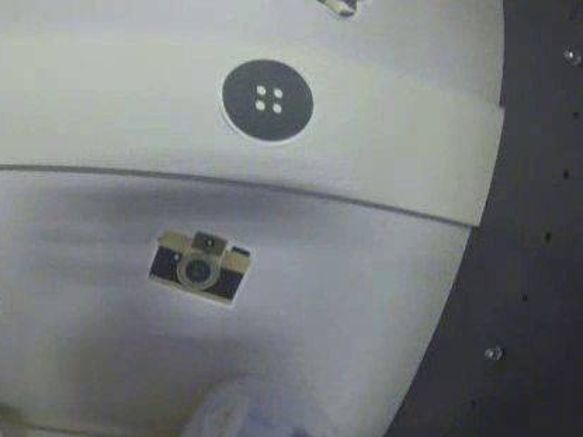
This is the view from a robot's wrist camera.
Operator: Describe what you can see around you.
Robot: I see a pale, whitish surface with a raised strip across it, decorated with flat pictures of a camera and a button. Part of another picture shows at the top edge, and something pale and blurry is at the bottom. To the right is a dark surface with small holes and a couple of shiny screws or bolts.
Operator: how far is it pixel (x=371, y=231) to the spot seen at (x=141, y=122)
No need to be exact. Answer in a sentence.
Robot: They're about 4 inches apart.
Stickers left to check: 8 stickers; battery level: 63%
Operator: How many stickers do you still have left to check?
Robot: I have 8 stickers left to check.
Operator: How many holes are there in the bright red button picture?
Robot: The button is dark grey, with four holes.
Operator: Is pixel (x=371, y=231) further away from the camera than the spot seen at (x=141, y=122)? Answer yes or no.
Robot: yes
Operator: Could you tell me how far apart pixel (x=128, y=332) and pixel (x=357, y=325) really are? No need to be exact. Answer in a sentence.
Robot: The distance is about 4 inches.
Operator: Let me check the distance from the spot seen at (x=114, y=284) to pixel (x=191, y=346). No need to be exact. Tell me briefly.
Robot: Estimated: 2 inches.
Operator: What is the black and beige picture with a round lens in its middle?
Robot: It is a cutout or sticker of an old-style camera.
